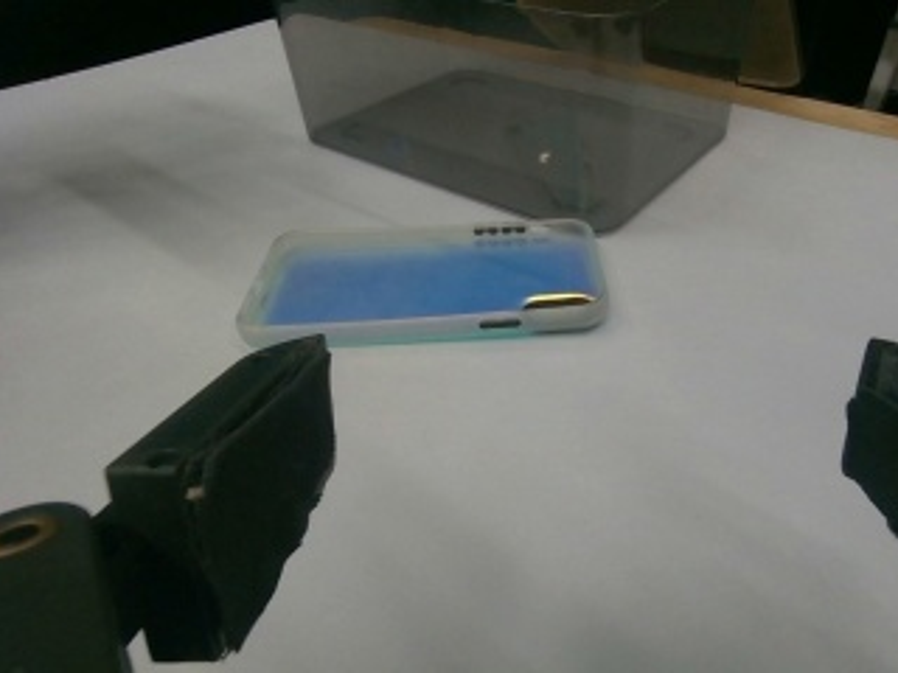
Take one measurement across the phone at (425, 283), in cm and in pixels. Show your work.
Physical span ~ 15.4 cm
Endpoints: (249, 292), (602, 275)
Apparent span = sqrt((602 - 249)**2 + (292 - 275)**2) = 353 px
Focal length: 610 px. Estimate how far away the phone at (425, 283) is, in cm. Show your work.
Depth = focal length * physical span / apparent span = 610 * 15.4 / 353 = 26.6 cm
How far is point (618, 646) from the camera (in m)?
0.15
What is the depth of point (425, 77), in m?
0.29
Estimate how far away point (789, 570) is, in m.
0.17
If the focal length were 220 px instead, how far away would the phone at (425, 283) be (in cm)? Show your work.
Depth = focal length * physical span / apparent span = 220 * 15.4 / 353 = 9.6 cm
